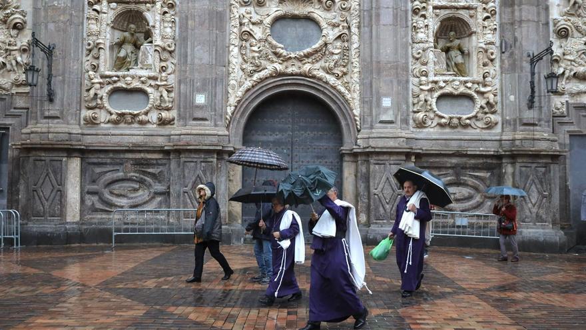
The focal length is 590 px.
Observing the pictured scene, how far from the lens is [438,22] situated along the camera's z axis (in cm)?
1719

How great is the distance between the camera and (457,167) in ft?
54.9

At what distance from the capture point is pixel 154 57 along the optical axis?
16734 millimetres

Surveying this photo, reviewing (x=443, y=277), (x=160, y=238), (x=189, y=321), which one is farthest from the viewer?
(x=160, y=238)

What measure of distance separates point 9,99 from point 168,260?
7.44m

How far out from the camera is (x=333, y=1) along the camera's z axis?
17.2 meters

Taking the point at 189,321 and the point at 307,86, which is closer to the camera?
the point at 189,321

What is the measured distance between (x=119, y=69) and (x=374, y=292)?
10974 millimetres

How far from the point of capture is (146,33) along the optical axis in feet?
56.7

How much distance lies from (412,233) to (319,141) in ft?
27.6

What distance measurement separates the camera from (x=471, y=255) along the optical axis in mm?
14594

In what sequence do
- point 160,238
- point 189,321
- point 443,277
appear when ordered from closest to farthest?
point 189,321
point 443,277
point 160,238

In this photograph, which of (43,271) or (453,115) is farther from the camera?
(453,115)

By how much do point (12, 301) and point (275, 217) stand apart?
3.98 m

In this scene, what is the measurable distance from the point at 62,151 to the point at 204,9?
5528 millimetres

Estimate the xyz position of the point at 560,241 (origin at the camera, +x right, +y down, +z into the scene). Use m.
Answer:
(7.21, 2.05, 15.82)

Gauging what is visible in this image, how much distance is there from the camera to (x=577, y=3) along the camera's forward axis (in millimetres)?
16984

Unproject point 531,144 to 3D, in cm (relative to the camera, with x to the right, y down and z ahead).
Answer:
(663, -57, 1630)

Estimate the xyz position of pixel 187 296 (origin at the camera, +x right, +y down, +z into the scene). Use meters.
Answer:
(-1.60, 1.98, 8.88)

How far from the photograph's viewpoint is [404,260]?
9188 mm

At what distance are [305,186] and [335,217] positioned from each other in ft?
1.76

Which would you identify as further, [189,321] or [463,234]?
[463,234]

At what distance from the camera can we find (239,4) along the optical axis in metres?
17.0
